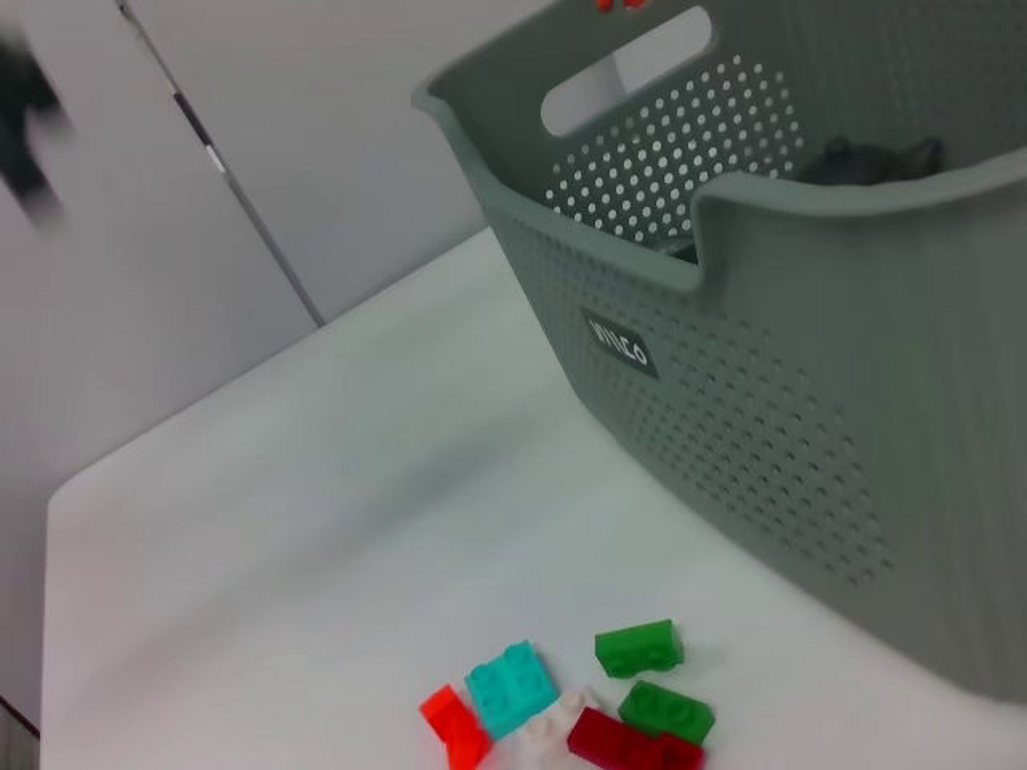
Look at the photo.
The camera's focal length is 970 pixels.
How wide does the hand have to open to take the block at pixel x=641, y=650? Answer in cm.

Around 1.8 cm across.

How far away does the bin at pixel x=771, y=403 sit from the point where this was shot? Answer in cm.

Roughly 29.8 cm.

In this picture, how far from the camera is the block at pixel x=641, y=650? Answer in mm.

Maybe 382 mm.

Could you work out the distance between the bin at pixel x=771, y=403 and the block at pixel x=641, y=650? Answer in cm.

My estimate is 13.2 cm.

